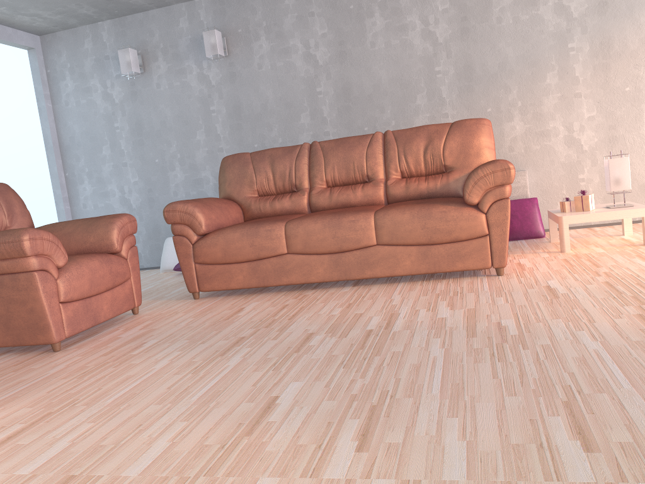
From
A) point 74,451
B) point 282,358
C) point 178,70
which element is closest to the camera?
point 74,451

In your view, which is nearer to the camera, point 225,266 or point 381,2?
point 225,266

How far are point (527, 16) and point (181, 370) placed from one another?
13.0 feet

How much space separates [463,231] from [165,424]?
6.67 feet

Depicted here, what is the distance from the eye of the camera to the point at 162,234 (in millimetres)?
5603

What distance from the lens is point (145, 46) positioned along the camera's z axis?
211 inches

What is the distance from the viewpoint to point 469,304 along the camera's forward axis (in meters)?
2.63

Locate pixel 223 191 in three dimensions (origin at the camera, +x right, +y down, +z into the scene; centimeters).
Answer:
(-76, -39, 427)

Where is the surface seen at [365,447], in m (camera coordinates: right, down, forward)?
(0.11, 0.51, 1.38)

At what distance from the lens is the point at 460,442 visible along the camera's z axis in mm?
1345

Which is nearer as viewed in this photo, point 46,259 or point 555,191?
point 46,259

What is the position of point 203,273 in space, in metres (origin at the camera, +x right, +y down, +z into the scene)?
(-0.77, 0.21, 3.61)

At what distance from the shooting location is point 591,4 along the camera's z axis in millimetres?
4390

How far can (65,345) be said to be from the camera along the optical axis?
9.40 ft

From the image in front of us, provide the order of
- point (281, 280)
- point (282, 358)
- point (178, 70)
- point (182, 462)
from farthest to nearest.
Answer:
point (178, 70), point (281, 280), point (282, 358), point (182, 462)

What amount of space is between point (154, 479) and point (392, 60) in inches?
165

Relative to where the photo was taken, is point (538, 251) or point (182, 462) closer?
point (182, 462)

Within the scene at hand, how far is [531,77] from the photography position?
4.57 m

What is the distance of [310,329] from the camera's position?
2550 millimetres

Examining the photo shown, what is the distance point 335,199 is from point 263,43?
2.00 m

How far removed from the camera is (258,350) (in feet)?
7.65

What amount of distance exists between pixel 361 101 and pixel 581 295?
2944mm

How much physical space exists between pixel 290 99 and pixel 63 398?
3.63 metres
